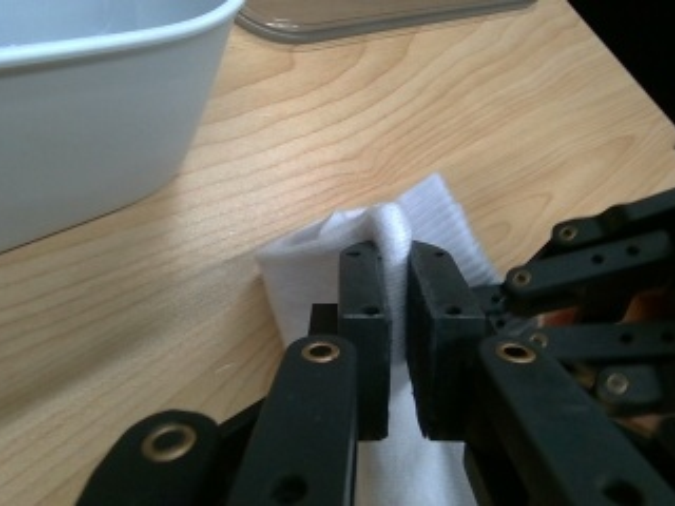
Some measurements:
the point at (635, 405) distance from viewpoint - 5.5 in
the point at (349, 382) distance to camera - 2.6 in
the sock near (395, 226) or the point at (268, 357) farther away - the point at (268, 357)
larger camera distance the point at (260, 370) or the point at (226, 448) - the point at (260, 370)
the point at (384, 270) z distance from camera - 4.7 in
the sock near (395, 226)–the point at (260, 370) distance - 4.6 in
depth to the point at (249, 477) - 2.0 in
